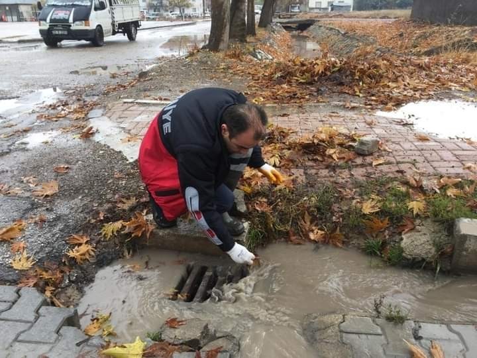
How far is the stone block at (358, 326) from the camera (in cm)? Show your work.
Endpoints: (339, 325), (380, 328)
Real size ≈ 24.7 cm
Apparent size = √((380 − 339)² + (328 − 325)²) = 41 px
Focal length ≈ 380 px
Depth = focal length × real size ÷ apparent size = 380 × 24.7 ÷ 41 = 228.9 cm
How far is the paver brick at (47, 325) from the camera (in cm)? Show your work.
Endpoints: (17, 340), (75, 310)
Real size ≈ 36.5 cm
Apparent size = √((75 − 17)² + (340 − 310)²) = 65 px
Depth = focal length × real size ÷ apparent size = 380 × 36.5 ÷ 65 = 213.4 cm
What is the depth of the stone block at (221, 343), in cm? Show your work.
Endpoints: (201, 348), (239, 348)
Real size ≈ 21.5 cm
Apparent size = 239 − 201 = 38 px
Depth = focal length × real size ÷ apparent size = 380 × 21.5 ÷ 38 = 215.0 cm
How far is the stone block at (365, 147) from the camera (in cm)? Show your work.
Endpoints: (354, 145), (379, 145)
Real size ≈ 25.1 cm
Apparent size = 379 − 354 = 25 px
Depth = focal length × real size ÷ apparent size = 380 × 25.1 ÷ 25 = 381.5 cm
